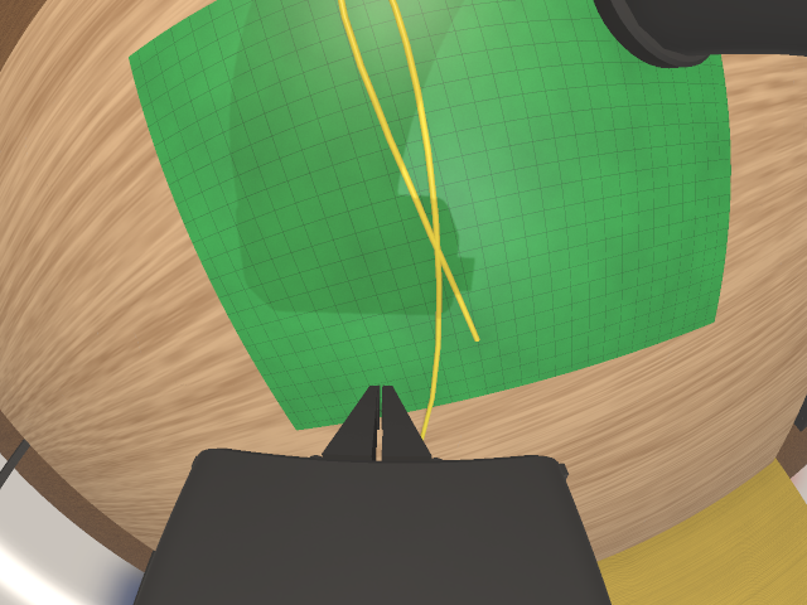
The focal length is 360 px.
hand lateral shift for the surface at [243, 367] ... left by 4.2 inches
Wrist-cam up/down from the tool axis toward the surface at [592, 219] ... up
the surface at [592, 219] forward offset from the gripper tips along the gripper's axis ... 2.9 inches
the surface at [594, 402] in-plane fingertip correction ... right by 6.8 inches; down by 3.6 inches
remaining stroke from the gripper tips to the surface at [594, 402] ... 3.1 inches
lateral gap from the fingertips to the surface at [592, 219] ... right by 4.9 inches
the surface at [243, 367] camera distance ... 9.6 inches
